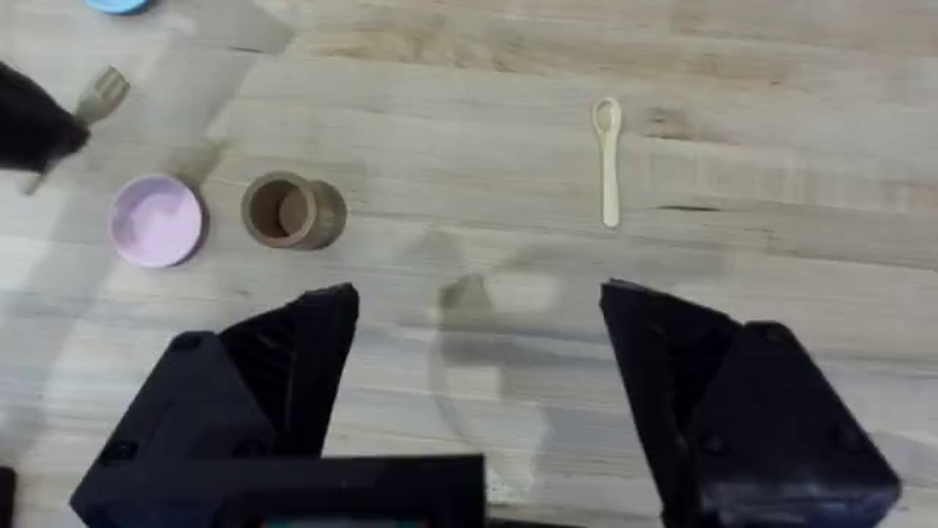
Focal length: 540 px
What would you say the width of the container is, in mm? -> 55 mm
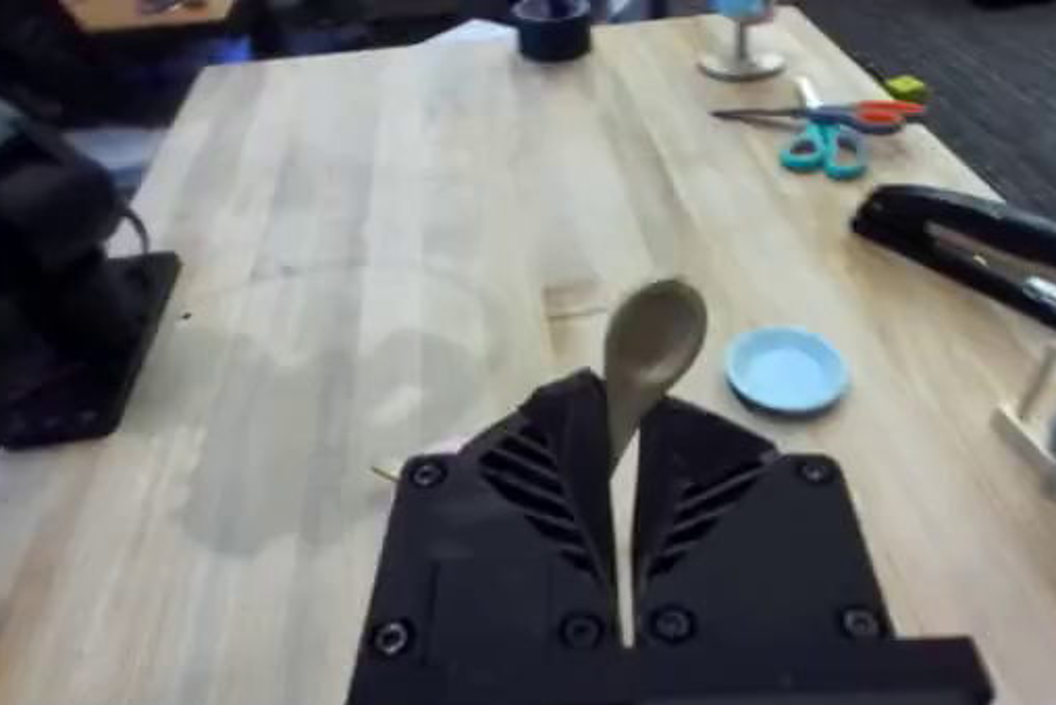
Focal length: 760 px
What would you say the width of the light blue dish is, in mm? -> 79 mm
